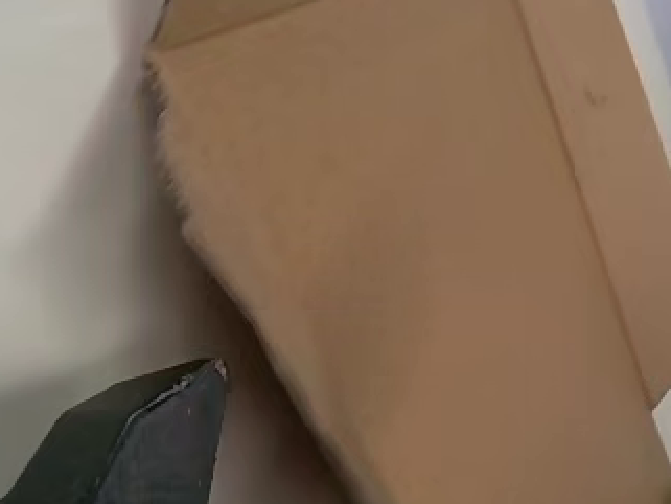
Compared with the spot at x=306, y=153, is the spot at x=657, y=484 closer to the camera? no
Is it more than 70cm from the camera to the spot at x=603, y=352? no
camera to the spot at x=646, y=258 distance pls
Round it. approximately 33cm
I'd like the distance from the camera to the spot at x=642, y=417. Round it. approximately 33cm
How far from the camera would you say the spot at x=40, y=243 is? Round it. approximately 11cm
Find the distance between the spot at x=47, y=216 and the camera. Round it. approximately 11cm
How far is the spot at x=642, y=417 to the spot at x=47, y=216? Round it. approximately 28cm
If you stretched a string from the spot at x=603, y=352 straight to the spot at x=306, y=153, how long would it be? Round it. approximately 20cm
